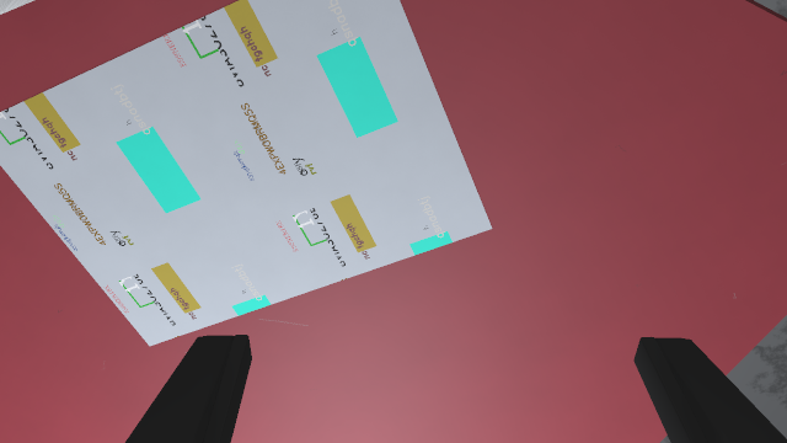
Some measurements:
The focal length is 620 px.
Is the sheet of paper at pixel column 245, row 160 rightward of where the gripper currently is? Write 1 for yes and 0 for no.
0
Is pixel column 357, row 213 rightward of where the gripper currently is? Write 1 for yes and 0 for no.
0
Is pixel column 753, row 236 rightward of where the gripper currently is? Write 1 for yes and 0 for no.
1
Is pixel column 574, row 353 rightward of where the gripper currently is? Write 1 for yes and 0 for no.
1
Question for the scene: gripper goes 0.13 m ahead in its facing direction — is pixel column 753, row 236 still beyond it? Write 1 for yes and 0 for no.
1
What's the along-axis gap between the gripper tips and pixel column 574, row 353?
11.6 in
